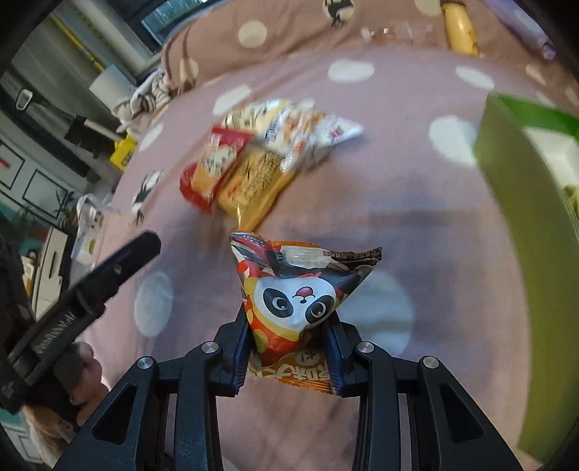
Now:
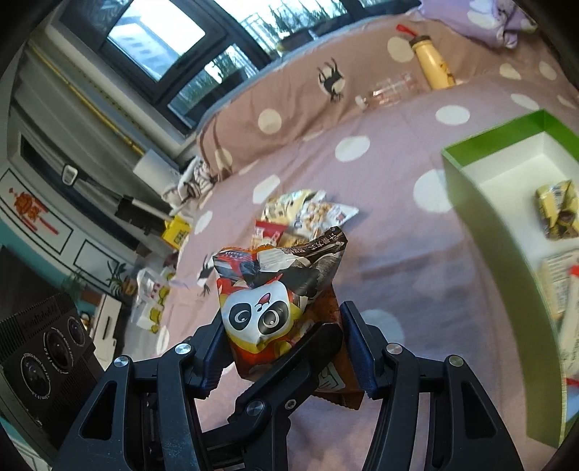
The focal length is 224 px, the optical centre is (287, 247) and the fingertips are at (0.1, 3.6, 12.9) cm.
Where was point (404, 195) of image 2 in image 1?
[418, 132]
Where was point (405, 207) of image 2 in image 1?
[419, 144]
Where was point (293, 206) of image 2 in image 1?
[266, 116]
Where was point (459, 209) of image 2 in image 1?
[486, 168]
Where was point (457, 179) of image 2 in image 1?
[498, 137]
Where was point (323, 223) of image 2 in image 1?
[311, 135]
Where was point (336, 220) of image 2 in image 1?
[328, 135]
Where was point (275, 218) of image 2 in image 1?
[238, 127]
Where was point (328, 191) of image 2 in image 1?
[317, 102]
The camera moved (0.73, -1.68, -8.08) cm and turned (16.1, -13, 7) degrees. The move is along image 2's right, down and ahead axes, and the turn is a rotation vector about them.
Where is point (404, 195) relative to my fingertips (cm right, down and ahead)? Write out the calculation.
In image 1: (418, 132)
Lens distortion: too large to triangulate
Estimated depth: about 24.6 cm
Right of the camera: about 14.5 cm
Down from the camera: about -6.6 cm
Offset = (right, down, depth) - fingertips = (14.5, -6.6, 24.6) - (0.1, 3.6, 12.9) = (14.4, -10.2, 11.7) cm
Between the fingers? no
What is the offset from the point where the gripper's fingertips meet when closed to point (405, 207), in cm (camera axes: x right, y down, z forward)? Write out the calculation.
In image 1: (419, 144)
Lens distortion: too large to triangulate
Estimated depth: about 23.7 cm
Right of the camera: about 13.9 cm
Down from the camera: about -4.8 cm
Offset = (right, down, depth) - fingertips = (13.9, -4.8, 23.7) - (0.1, 3.6, 12.9) = (13.8, -8.4, 10.8) cm
Between the fingers? no
